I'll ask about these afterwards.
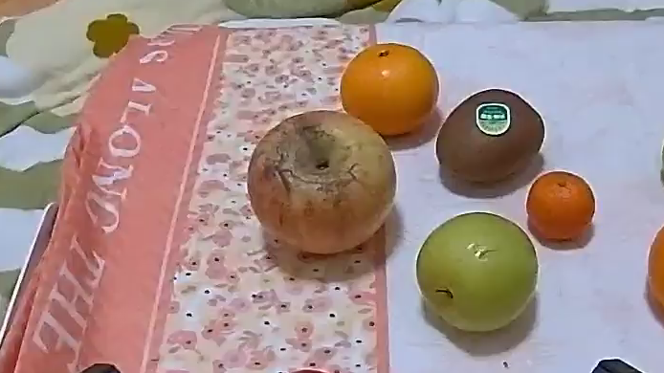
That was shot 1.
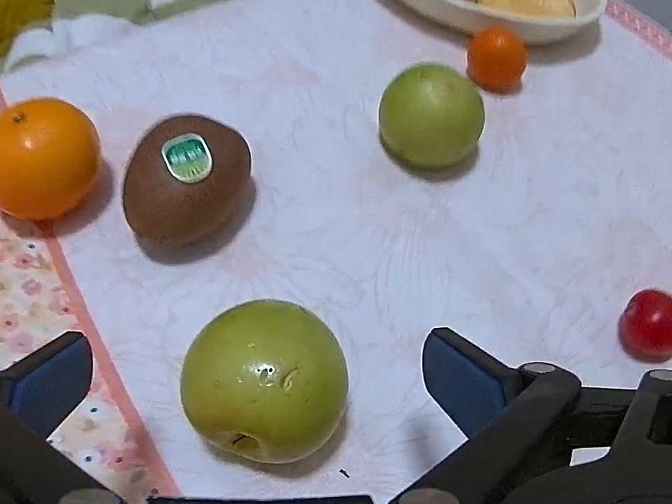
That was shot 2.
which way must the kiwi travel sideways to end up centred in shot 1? Left
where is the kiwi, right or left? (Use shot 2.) Left
